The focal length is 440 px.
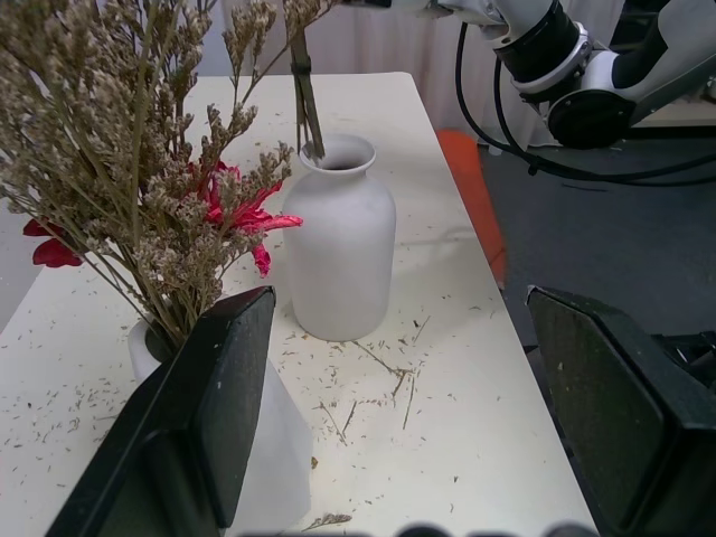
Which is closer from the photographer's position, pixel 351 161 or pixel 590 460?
pixel 590 460

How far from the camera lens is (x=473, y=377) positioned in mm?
306

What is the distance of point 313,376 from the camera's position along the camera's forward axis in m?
0.306

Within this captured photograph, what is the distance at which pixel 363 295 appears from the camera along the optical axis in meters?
0.296

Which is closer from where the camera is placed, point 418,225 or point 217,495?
point 217,495

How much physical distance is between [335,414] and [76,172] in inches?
8.66

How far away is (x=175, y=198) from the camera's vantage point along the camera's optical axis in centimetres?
11.2

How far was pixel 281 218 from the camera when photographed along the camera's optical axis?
15.7cm

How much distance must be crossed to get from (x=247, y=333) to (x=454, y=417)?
0.231 meters

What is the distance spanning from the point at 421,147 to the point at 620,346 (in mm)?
495

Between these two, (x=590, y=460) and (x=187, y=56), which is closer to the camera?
(x=590, y=460)

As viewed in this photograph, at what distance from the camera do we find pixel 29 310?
0.341 meters

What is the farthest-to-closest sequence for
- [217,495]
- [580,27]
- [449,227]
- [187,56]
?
[449,227], [580,27], [187,56], [217,495]

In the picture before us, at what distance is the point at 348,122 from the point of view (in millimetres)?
576

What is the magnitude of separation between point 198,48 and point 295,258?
17.8 cm

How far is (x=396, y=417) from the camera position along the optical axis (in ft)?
0.932

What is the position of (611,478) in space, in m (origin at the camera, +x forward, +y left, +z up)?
(0.071, -0.041, -0.034)

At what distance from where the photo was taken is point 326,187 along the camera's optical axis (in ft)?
0.840

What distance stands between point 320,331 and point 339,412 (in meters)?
0.060

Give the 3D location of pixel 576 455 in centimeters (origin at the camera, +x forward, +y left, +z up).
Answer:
(8.2, -4.1, -3.5)

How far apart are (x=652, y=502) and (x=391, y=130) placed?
1.787ft

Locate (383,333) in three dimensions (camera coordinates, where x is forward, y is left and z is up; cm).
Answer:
(33.2, -1.9, -4.8)

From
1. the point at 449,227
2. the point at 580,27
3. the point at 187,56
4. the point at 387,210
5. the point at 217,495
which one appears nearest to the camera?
the point at 217,495
